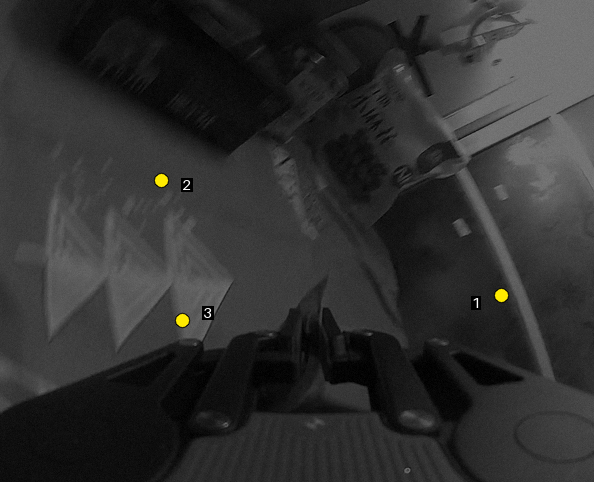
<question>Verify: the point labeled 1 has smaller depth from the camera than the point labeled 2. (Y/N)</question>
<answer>N</answer>
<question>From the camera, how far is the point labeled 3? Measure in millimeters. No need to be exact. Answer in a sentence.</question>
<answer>The camera is 187 millimeters from the point labeled 3.</answer>
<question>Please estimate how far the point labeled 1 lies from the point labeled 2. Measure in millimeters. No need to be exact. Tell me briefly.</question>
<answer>Around 652 millimeters, point to point.</answer>
